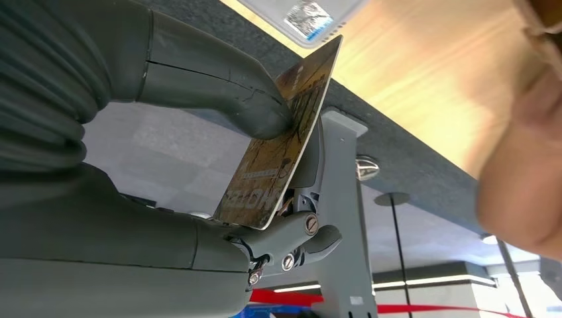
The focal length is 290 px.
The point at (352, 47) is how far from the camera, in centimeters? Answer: approx. 24.1 cm
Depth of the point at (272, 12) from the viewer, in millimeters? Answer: approx. 184 mm
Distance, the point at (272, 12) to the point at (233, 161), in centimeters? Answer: approx. 165.3 cm
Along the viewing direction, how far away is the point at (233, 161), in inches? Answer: approx. 71.3 in
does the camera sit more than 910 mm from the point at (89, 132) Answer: yes
